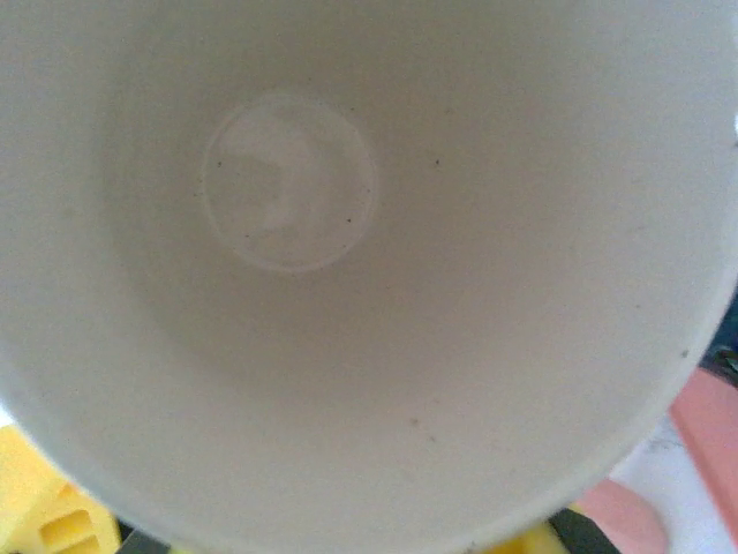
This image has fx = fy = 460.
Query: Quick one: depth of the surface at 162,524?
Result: The camera is 41 millimetres from the surface at 162,524.
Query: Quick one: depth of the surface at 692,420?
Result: The camera is 371 millimetres from the surface at 692,420.
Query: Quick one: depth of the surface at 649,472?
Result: The camera is 393 millimetres from the surface at 649,472.
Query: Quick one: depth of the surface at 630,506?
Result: The camera is 387 millimetres from the surface at 630,506.
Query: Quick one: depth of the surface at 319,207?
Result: The camera is 132 millimetres from the surface at 319,207.
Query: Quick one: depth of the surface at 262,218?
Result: The camera is 129 millimetres from the surface at 262,218.
